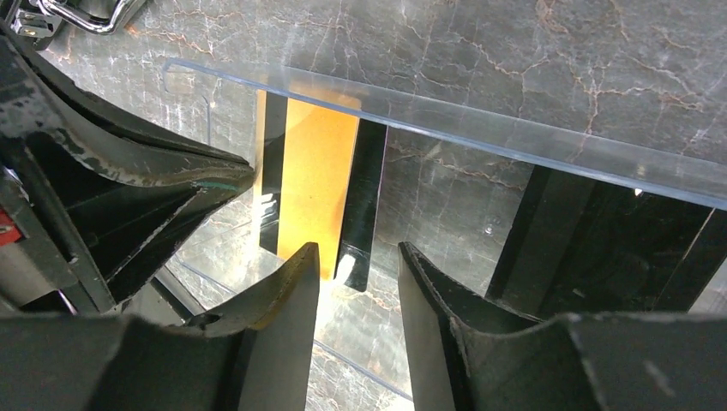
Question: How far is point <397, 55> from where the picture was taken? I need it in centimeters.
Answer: 15.9 cm

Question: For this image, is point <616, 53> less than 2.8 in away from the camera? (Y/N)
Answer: N

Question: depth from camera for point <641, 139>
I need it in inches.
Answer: 4.9 in

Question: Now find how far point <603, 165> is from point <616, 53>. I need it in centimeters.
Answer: 3.7 cm

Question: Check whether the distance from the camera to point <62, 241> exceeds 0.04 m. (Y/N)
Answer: Y

